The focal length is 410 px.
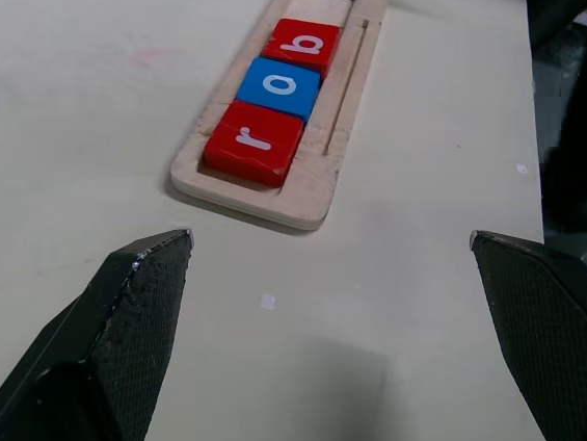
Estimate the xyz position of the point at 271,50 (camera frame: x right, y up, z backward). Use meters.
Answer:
(-0.010, 0.080, -0.189)

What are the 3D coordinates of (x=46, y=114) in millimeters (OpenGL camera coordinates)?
(-101, 43, -165)

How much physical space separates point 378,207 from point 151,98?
0.356 feet

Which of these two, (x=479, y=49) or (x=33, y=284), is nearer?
(x=33, y=284)

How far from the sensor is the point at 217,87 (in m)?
0.187

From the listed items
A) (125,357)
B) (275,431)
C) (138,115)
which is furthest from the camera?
(138,115)

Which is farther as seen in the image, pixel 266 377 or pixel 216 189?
pixel 216 189

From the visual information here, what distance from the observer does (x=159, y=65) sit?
0.623 feet

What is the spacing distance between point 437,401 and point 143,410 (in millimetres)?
90

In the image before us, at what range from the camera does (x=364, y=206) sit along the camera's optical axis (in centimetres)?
16.1

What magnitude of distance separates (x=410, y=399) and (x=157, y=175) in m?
0.118

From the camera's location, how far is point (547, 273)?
0.072m

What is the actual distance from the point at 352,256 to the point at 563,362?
84 millimetres

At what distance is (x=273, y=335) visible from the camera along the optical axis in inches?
5.05

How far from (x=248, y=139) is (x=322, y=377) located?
89 mm

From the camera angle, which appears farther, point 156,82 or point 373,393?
point 156,82

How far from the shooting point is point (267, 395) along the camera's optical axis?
0.118 m

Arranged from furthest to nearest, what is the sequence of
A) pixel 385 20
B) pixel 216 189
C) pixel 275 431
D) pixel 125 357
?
pixel 385 20
pixel 216 189
pixel 275 431
pixel 125 357

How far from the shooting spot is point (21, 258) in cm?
13.1

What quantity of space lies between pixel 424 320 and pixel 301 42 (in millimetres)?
138

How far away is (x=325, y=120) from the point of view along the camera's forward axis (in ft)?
0.580

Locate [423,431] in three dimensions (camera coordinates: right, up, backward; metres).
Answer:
(0.038, -0.062, -0.119)

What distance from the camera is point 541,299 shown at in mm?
73
